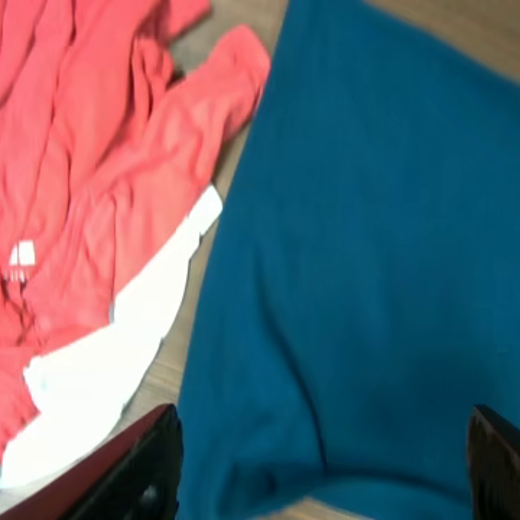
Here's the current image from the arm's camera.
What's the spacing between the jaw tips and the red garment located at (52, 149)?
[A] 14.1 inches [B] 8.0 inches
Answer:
A
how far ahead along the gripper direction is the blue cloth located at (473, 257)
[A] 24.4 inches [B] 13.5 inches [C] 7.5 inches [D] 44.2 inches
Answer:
B
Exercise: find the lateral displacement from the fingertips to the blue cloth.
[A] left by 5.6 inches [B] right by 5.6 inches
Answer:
B
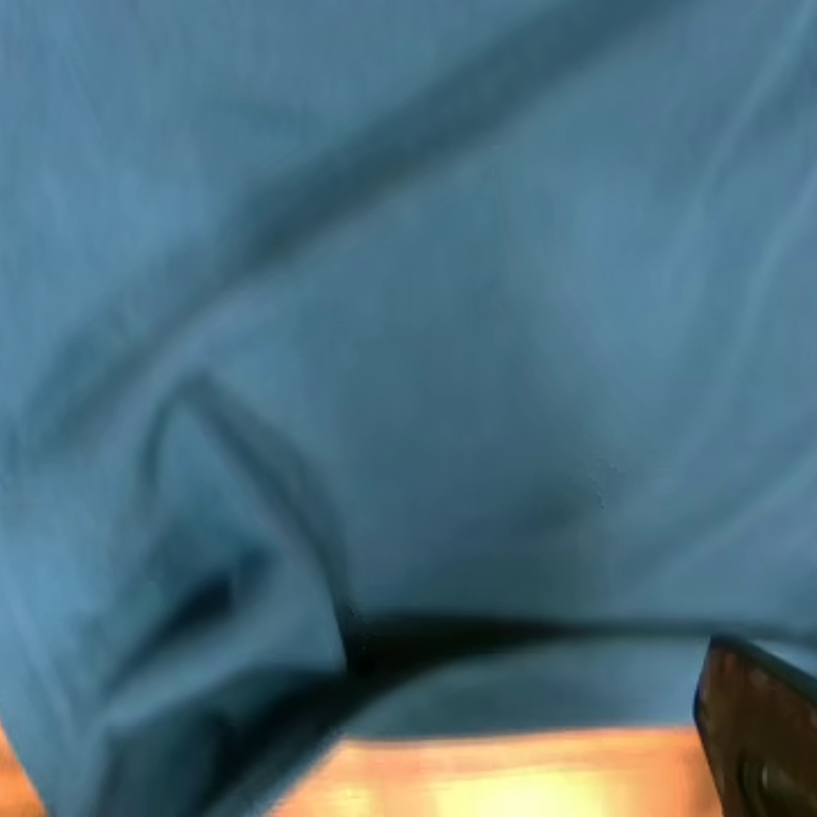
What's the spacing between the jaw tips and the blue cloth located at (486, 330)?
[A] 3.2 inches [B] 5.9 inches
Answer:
B
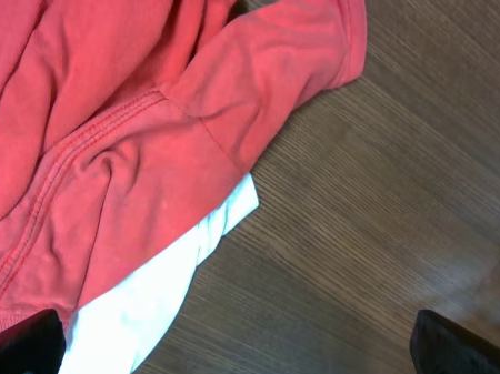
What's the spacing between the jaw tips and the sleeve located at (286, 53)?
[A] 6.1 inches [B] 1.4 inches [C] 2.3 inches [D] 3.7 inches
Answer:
A
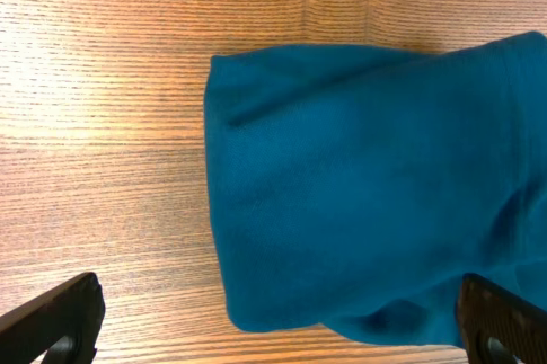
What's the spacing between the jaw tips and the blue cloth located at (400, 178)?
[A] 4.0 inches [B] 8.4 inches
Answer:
A
